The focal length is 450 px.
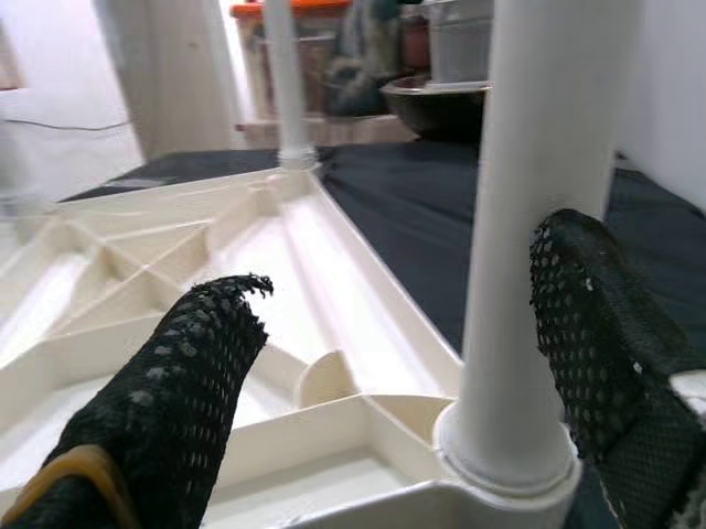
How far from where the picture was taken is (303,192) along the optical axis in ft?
1.594

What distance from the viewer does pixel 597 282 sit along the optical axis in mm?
69

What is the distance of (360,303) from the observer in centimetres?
28.0

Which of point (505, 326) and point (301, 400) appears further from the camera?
point (301, 400)

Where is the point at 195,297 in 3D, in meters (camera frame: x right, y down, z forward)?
(-0.031, 0.008, 0.088)

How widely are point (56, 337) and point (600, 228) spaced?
0.908 feet

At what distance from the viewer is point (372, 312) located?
0.887 ft

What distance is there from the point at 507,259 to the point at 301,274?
23.1 centimetres

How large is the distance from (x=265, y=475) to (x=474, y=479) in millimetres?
87

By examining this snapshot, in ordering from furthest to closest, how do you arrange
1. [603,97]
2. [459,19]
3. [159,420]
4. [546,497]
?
1. [459,19]
2. [546,497]
3. [603,97]
4. [159,420]

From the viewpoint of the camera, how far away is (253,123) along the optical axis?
110.6 centimetres

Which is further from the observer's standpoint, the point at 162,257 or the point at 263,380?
the point at 162,257

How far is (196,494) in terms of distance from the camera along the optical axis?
0.068 metres

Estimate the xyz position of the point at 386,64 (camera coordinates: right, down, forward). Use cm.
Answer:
(7.8, -44.3, 103.6)

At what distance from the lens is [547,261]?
0.086 m

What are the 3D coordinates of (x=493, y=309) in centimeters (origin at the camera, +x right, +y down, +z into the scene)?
(3.6, 1.4, 11.3)

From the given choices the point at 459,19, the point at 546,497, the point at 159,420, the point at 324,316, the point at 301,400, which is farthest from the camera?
the point at 459,19

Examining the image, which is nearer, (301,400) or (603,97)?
(603,97)

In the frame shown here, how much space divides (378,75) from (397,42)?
8.1 cm

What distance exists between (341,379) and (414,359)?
0.045 meters

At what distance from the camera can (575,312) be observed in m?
0.073

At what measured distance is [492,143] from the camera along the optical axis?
0.342ft

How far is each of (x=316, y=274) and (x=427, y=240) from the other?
10.3 centimetres
